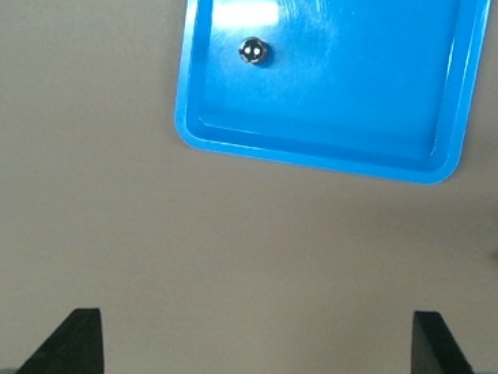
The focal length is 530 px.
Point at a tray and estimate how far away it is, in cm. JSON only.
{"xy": [320, 155], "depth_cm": 61.7}
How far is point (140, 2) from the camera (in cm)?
62.3
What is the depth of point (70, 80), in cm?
64.1
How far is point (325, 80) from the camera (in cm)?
62.6
